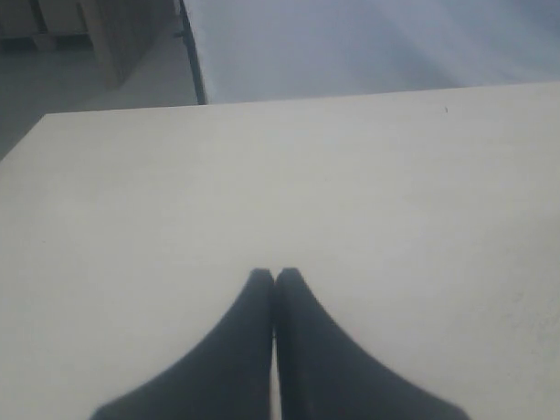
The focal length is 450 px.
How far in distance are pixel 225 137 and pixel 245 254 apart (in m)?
0.223

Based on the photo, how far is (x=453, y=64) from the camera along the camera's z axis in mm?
918

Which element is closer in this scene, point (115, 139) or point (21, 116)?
point (115, 139)

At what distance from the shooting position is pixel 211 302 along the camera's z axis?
1.165ft

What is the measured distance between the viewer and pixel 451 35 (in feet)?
2.916

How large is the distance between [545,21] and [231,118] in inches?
26.31

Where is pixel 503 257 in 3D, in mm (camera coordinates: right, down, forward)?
(180, 38, 369)

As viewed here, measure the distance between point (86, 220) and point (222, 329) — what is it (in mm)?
413

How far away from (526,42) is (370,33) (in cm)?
30.3

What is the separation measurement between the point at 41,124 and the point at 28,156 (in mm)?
96

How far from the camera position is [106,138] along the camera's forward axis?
1.948 ft

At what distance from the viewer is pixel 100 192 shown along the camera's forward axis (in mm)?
491

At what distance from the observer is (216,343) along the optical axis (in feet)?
0.261

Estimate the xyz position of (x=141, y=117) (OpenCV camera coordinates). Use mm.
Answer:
(-198, -132, 637)

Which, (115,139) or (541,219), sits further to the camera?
(115,139)

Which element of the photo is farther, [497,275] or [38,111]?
[38,111]

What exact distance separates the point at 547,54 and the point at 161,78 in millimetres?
2206

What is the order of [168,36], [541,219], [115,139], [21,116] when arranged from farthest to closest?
1. [168,36]
2. [21,116]
3. [115,139]
4. [541,219]

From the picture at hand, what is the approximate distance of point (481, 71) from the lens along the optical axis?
3.010ft

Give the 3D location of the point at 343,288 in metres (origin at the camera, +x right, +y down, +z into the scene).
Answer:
(0.050, 0.061, 0.355)

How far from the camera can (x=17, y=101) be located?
8.097ft

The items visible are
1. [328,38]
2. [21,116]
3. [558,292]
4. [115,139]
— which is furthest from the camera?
[21,116]

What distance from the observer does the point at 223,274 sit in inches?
14.89
